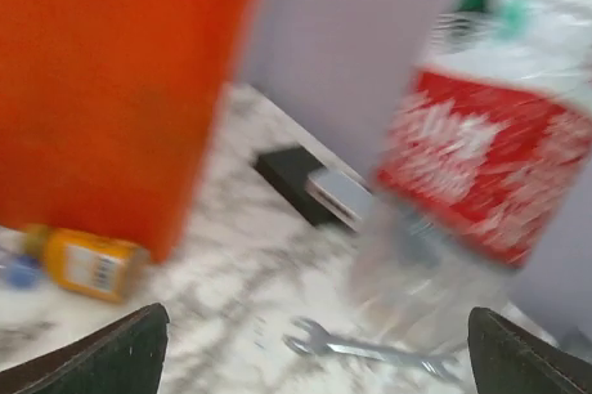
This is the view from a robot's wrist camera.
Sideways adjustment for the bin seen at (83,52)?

20 centimeters left.

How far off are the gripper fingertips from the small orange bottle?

40 centimeters.

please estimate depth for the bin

40 centimeters.

